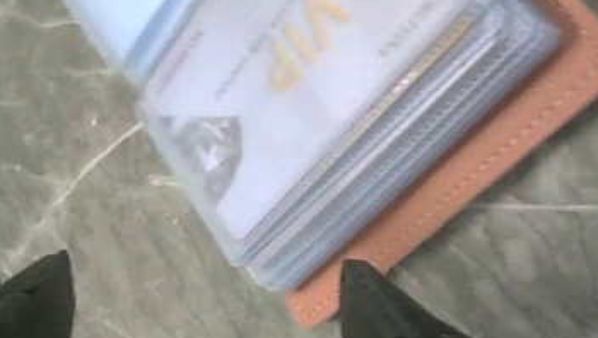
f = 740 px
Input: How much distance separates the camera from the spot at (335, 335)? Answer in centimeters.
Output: 20.5 cm
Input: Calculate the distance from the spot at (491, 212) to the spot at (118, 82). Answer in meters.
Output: 0.123 m
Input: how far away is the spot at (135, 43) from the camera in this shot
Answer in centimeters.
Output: 20.9 cm
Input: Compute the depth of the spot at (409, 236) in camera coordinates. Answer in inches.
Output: 7.0 in
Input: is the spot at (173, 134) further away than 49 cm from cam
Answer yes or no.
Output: No
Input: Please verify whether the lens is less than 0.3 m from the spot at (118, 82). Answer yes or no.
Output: Yes
